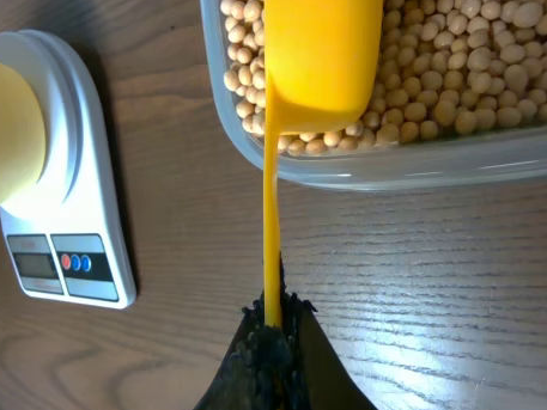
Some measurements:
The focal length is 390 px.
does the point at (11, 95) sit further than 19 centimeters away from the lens Yep
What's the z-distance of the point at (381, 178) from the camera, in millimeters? About 127 millimeters
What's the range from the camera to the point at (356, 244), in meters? About 0.206 meters
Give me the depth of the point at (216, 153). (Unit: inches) About 9.6 inches
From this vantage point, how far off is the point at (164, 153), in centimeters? About 26.5 centimeters
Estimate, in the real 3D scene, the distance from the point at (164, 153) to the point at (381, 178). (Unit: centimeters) About 17.9 centimeters
